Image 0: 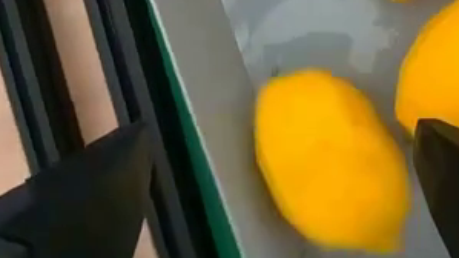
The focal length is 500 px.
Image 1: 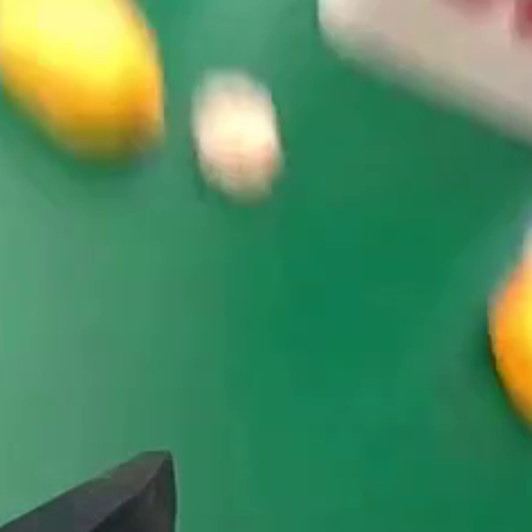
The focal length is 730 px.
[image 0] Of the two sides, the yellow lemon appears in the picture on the right.
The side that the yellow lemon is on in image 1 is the left.
